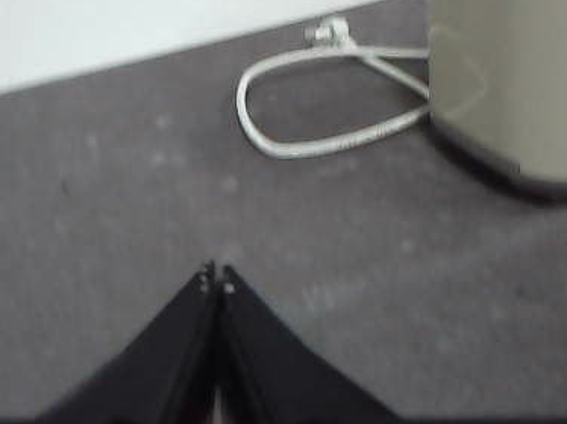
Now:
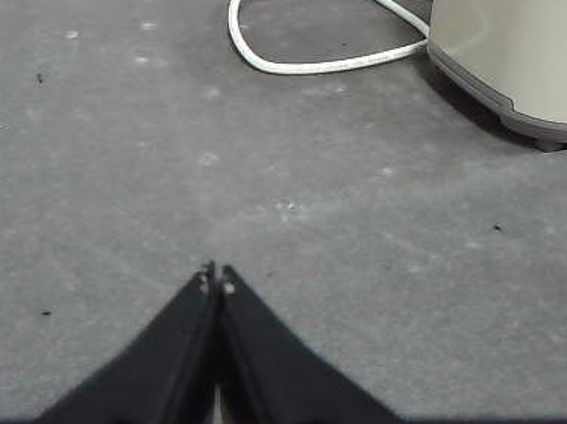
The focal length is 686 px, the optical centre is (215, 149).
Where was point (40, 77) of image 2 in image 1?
[65, 189]
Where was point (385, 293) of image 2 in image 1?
[418, 374]
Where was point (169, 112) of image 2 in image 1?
[190, 209]
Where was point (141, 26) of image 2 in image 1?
[156, 124]
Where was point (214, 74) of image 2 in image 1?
[230, 164]
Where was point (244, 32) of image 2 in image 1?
[254, 118]
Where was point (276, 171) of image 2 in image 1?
[299, 258]
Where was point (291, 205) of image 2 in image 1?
[317, 291]
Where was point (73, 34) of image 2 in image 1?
[92, 140]
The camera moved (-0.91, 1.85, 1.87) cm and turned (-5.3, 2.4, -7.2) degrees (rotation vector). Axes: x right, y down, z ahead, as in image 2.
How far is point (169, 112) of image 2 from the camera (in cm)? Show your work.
Same point in image 1: (190, 209)
Lens distortion: small
Corrected for the turn = (190, 209) rotated by (5.3, -2.4, 7.2) degrees = (158, 140)
Shift in y = 140 - 112 = 28 px
Pixels from centre = 140 - 149 = -9 px
Depth = (focal length * move down - pixels from centre * move ahead) / shift = (686 * 1.85 - (-9) * 1.87) / 28 = (1269.1 - (-16.83)) / 28 = 1285.93 / 28 = 45.9 cm
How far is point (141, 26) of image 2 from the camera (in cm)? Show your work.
Same point in image 1: (156, 124)
Lens distortion: small
Corrected for the turn = (156, 124) rotated by (5.3, -2.4, 7.2) degrees = (134, 51)
Shift in y = 51 - 26 = 25 px
Pixels from centre = 51 - 149 = -98 px
Depth = (focal length * move down - pixels from centre * move ahead) / shift = (686 * 1.85 - (-98) * 1.87) / 25 = (1269.1 - (-183.26)) / 25 = 1452.36 / 25 = 58.1 cm
